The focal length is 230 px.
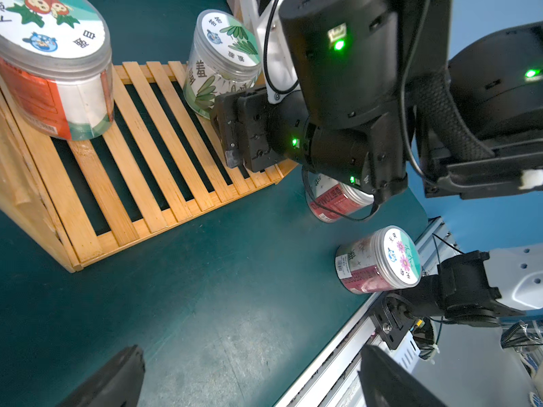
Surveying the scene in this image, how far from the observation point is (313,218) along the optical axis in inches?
15.23

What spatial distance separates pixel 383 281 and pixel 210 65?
0.337m

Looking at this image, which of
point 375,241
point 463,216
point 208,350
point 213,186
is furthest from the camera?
point 463,216

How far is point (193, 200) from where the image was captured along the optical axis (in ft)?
0.870

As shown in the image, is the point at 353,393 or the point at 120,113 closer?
the point at 120,113

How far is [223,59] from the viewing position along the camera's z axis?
0.254 meters

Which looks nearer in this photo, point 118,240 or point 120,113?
point 118,240

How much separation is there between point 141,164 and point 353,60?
239mm

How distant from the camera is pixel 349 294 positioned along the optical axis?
0.369 meters

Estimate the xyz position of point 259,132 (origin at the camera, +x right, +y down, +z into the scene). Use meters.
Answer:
(-0.013, -0.061, 0.218)

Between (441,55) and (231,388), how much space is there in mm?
300

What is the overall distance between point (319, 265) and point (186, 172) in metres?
0.233

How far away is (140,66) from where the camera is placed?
0.963ft

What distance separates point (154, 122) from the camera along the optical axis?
274 mm

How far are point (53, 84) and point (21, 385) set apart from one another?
0.720 feet

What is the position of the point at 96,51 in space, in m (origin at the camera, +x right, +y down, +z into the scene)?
(-0.136, -0.110, 0.173)

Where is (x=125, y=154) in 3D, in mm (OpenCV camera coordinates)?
(-160, -50, 240)

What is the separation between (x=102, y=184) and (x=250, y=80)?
0.663 feet

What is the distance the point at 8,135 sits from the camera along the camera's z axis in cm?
18.0

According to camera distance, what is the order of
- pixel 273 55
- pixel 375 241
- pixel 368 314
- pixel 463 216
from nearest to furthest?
1. pixel 273 55
2. pixel 375 241
3. pixel 368 314
4. pixel 463 216

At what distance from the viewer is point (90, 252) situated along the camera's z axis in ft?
0.620

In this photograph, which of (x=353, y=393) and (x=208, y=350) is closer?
(x=208, y=350)

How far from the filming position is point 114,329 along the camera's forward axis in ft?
0.636
